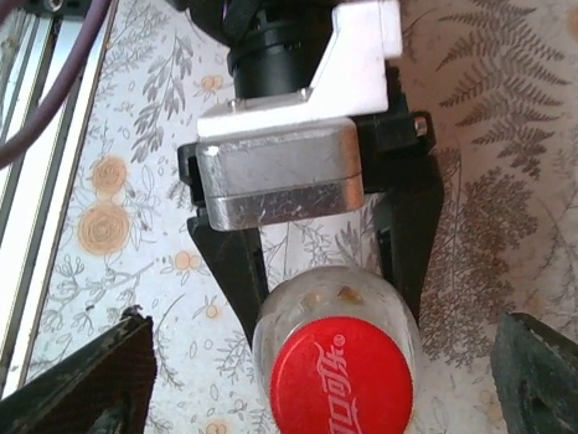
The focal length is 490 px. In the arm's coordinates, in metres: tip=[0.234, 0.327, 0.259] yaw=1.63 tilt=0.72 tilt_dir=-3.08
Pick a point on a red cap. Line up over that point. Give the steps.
Red cap: at (340, 381)
Where the gripper would land: (323, 336)
Offset right in the image ≈ 0.003 m
Offset up in the image ≈ -0.009 m
Image right, in the arm's axes = (cos(yaw), sin(yaw)) = (cos(1.63), sin(1.63)) = (-0.059, 0.998)
Image up, in the arm's axes = (-sin(yaw), cos(yaw)) = (-0.998, -0.059)
Move = offset right × image right + offset up × image up = 0.003 × (-0.059, 0.998) + (-0.009) × (-0.998, -0.059) = (0.009, 0.004) m
Target = tip + move = (0.234, 0.327) + (0.009, 0.004) = (0.243, 0.331) m
Distance to move = √(0.009² + 0.004²) = 0.010 m
Already lined up (within 0.02 m)? 0.010 < 0.02, so yes
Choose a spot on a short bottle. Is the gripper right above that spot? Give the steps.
Short bottle: at (337, 345)
Where the gripper would land: (323, 336)
Offset right in the image ≈ 0.003 m
Offset up in the image ≈ -0.002 m
Image right, in the arm's axes = (cos(yaw), sin(yaw)) = (cos(1.63), sin(1.63)) = (-0.059, 0.998)
Image up, in the arm's axes = (-sin(yaw), cos(yaw)) = (-0.998, -0.059)
Move = offset right × image right + offset up × image up = 0.003 × (-0.059, 0.998) + (-0.002) × (-0.998, -0.059) = (0.002, 0.003) m
Target = tip + move = (0.234, 0.327) + (0.002, 0.003) = (0.236, 0.330) m
Distance to move = √(0.002² + 0.003²) = 0.004 m
Lined up (within 0.02 m)? 0.004 < 0.02, so yes
